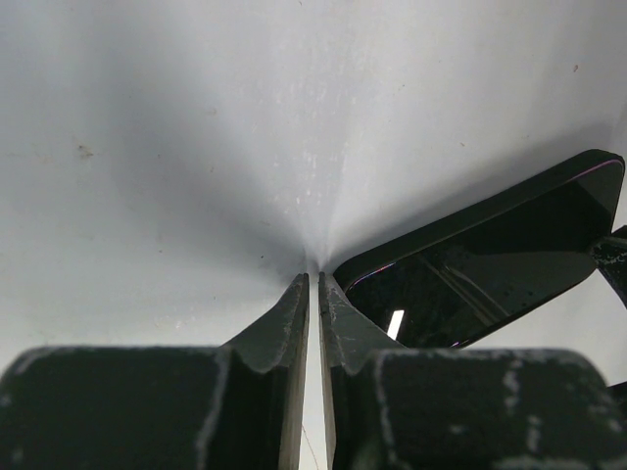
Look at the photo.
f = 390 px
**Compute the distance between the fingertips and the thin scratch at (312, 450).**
107 millimetres

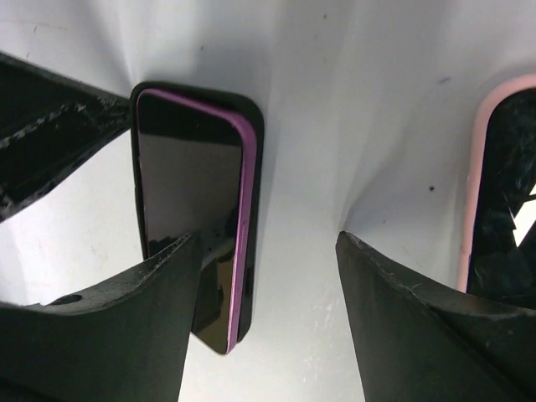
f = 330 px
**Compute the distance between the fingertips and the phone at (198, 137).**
56 millimetres

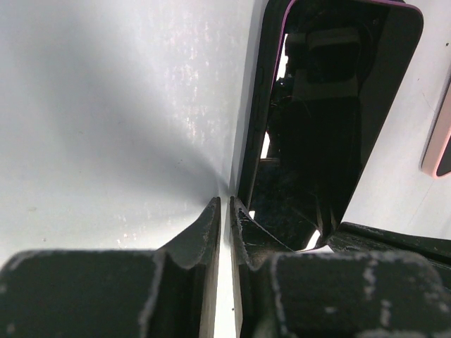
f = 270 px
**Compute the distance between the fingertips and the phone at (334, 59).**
87 millimetres

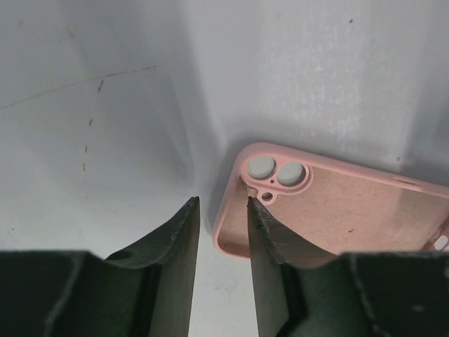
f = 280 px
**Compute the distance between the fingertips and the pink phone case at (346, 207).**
78 millimetres

